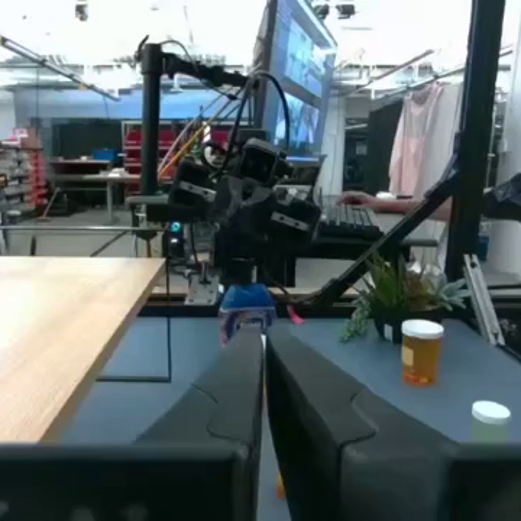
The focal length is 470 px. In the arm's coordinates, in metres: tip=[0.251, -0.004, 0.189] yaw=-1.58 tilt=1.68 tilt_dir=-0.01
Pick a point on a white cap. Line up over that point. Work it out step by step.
White cap: pixel (492, 413)
Spot straight below the gripper: below the picture
Gap right in the picture ≈ 0.205 m
Gap up in the picture ≈ 0.227 m
Picture right, in the arm's axes = (cos(yaw), sin(yaw)) = (cos(-1.58), sin(-1.58)) = (-0.009, -1.000)
Picture up, in the arm's axes = (-sin(yaw), cos(yaw)) = (1.000, -0.009)
Move = gap right · picture right + gap up · picture up = 0.205 · (-0.009, -1.000) + 0.227 · (1.000, -0.009) = (0.225, -0.207) m
New position = tip + move = (0.251, -0.004) + (0.225, -0.207) = (0.476, -0.211) m
Distance to move = √(0.225² + (-0.207)²) = 0.306 m
Lined up already (within 0.02 m)? 0.306 ≥ 0.02, so no
